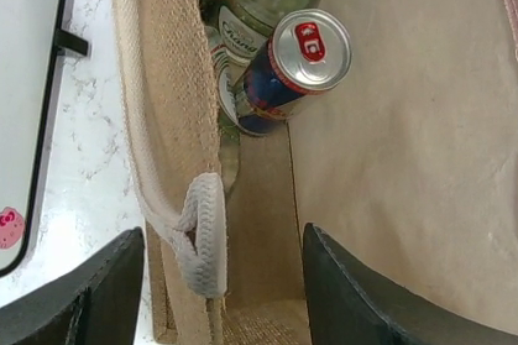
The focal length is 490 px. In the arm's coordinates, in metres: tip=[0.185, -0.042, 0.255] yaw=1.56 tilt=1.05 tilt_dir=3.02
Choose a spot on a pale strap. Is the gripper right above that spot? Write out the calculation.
Pale strap: at (202, 260)
Where the gripper would land: (221, 239)
Gap right in the picture ≈ -0.009 m
Gap up in the picture ≈ -0.006 m
Picture right, in the arm's axes = (cos(yaw), sin(yaw)) = (cos(1.56), sin(1.56)) = (0.011, 1.000)
Picture up, in the arm's axes = (-sin(yaw), cos(yaw)) = (-1.000, 0.011)
Move = gap right × picture right + gap up × picture up = -0.009 × (0.011, 1.000) + (-0.006) × (-1.000, 0.011) = (0.006, -0.009) m
New position = tip + move = (0.185, -0.042) + (0.006, -0.009) = (0.191, -0.051) m
Length of the move = √(0.006² + (-0.009)²) = 0.011 m
Lined up (within 0.02 m)? 0.011 < 0.02, so yes
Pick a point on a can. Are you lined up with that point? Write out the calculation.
Can: at (303, 59)
Where the gripper would land: (221, 239)
Gap right in the picture ≈ 0.070 m
Gap up in the picture ≈ 0.111 m
Picture right, in the arm's axes = (cos(yaw), sin(yaw)) = (cos(1.56), sin(1.56)) = (0.011, 1.000)
Picture up, in the arm's axes = (-sin(yaw), cos(yaw)) = (-1.000, 0.011)
Move = gap right × picture right + gap up × picture up = 0.070 × (0.011, 1.000) + 0.111 × (-1.000, 0.011) = (-0.110, 0.071) m
New position = tip + move = (0.185, -0.042) + (-0.110, 0.071) = (0.075, 0.029) m
Length of the move = √((-0.110)² + 0.071²) = 0.131 m
Lined up (within 0.02 m)? 0.131 ≥ 0.02, so no
